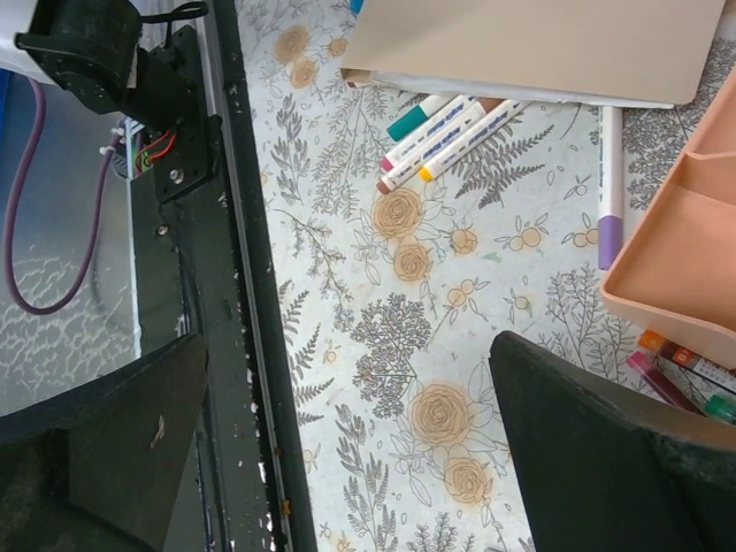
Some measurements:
Operator: I'd like the distance from the camera to the spot at [510, 152].
(A) 34 centimeters
(B) 55 centimeters
Robot: A
Operator: distance from camera to the spot at [206, 98]?
(A) 49 centimeters
(B) 89 centimeters
(C) 27 centimeters
(D) 15 centimeters
Robot: A
Operator: which one closer to camera, the spot at [692, 358] or the spot at [139, 33]?
(A) the spot at [139, 33]
(B) the spot at [692, 358]
Robot: B
Operator: please estimate depth for the spot at [642, 389]
(A) 8 centimeters
(B) 15 centimeters
(C) 27 centimeters
(D) 4 centimeters
Robot: C
Operator: In terms of depth, which comes first from the camera: the spot at [372, 133] or the spot at [622, 358]?
(A) the spot at [622, 358]
(B) the spot at [372, 133]
Robot: A
